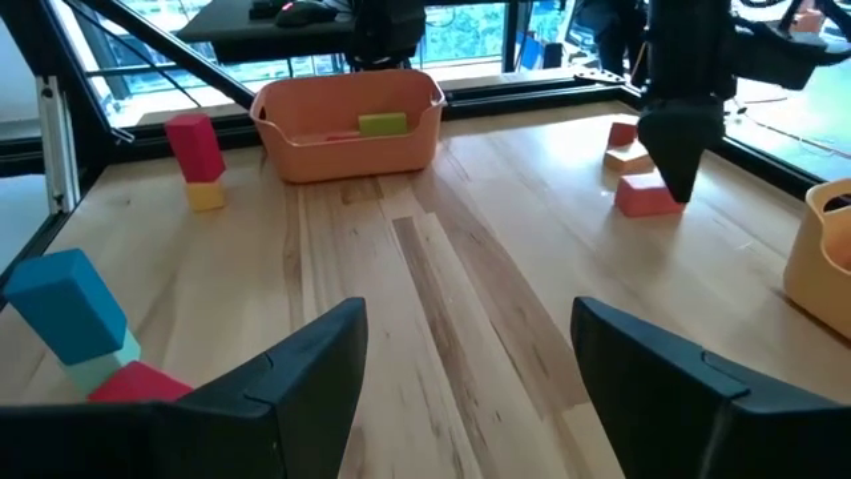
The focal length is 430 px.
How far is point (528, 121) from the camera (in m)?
0.61
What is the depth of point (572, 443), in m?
0.24
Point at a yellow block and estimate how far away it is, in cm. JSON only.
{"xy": [205, 193], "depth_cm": 43.4}
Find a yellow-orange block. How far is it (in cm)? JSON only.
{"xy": [628, 160], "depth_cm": 48.9}
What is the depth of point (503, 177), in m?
0.49
